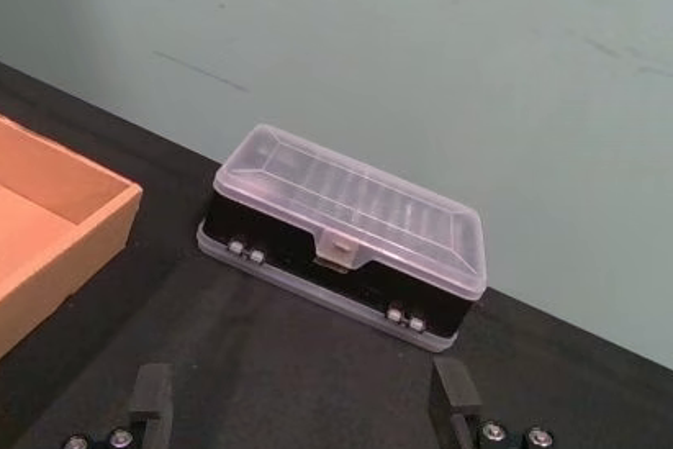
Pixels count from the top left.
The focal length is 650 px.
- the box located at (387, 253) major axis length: 15 cm
